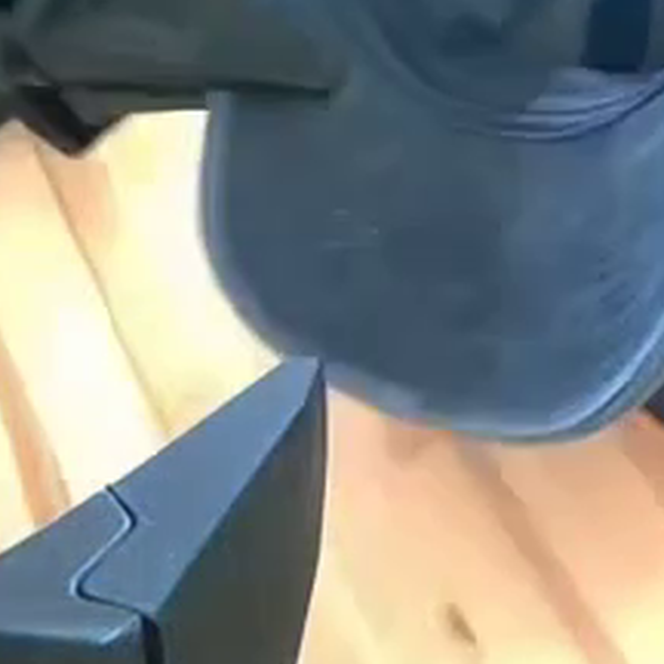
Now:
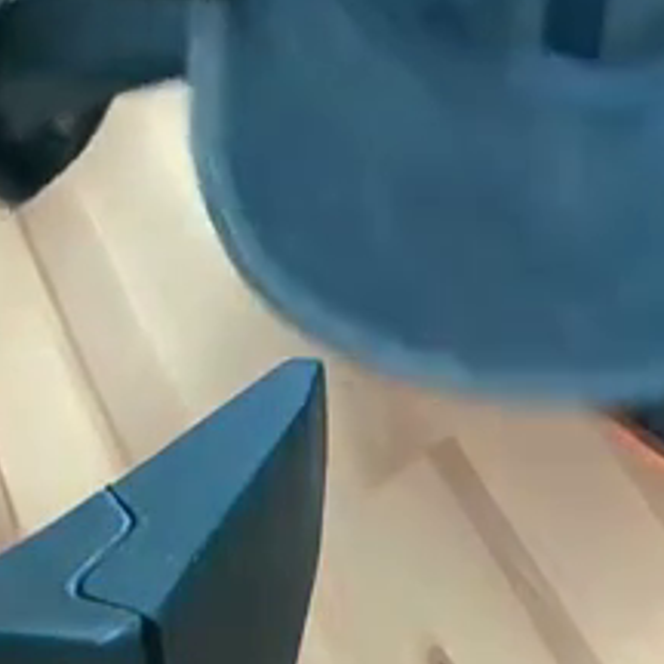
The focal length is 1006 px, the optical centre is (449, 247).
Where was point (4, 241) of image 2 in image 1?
[53, 237]
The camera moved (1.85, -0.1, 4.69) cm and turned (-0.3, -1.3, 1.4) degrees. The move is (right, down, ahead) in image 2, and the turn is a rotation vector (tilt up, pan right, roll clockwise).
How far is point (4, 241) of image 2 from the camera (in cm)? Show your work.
Same point in image 1: (53, 237)
Lens distortion: small
With the camera's turn undone = (53, 237) rotated by (0.3, 1.3, -1.4) degrees = (79, 241)
Disparity in x = 79 - 4 = 75 px
Pixels from centre = 79 - 449 = -370 px
Depth = (focal length · move right - pixels from centre · move ahead) / disparity = (1006 · 1.85 - (-370) · 4.69) / 75 = (1861.1 - (-1735.3)) / 75 = 3596.4 / 75 = 48.0 cm
